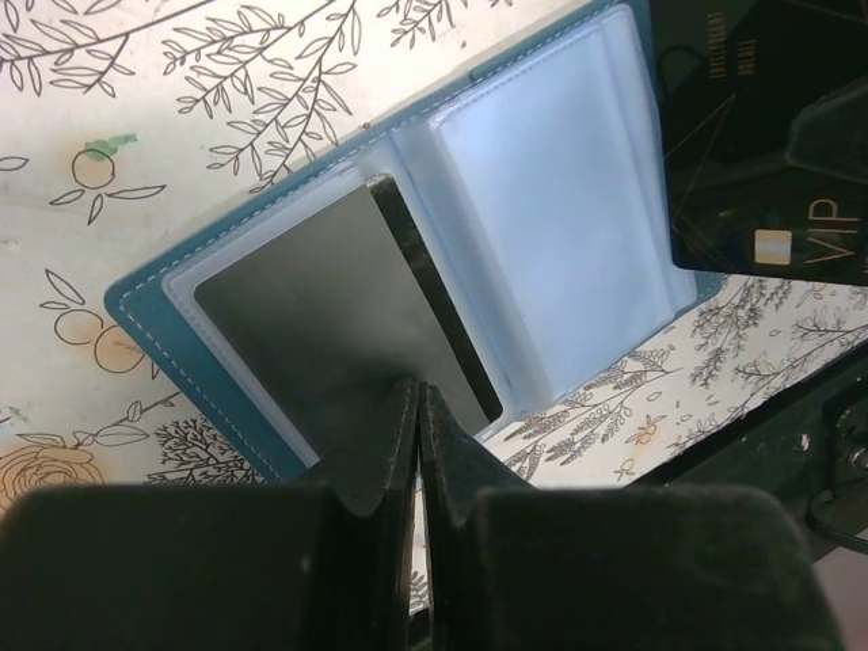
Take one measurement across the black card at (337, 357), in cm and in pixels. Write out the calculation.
Actual size: about 5.3 cm
Edge pixels: (272, 397), (446, 292)
Size in the image = sqrt((446 - 272)^2 + (397 - 292)^2) = 203 px
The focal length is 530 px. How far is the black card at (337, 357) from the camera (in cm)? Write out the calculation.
Distance = focal length * actual size / size in the image = 530 * 5.3 / 203 = 13.8 cm
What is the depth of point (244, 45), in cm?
11.5
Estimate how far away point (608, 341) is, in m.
0.169
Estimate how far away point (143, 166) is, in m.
0.116
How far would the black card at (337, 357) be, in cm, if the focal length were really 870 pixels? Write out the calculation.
Distance = focal length * actual size / size in the image = 870 * 5.3 / 203 = 22.7 cm
